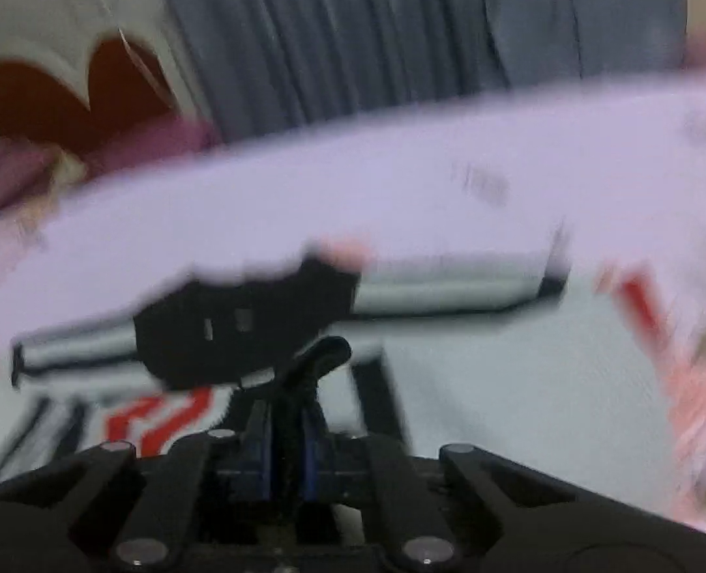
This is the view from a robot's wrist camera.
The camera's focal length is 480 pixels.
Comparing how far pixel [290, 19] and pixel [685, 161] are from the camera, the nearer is pixel [685, 161].
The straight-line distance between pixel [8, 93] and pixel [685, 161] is 2.103 meters.
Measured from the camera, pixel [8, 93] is 1.453 meters away.
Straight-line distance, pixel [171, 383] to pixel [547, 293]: 0.226 meters.
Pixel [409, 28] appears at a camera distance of 1.321 meters.
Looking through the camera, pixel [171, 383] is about 0.272 meters away.
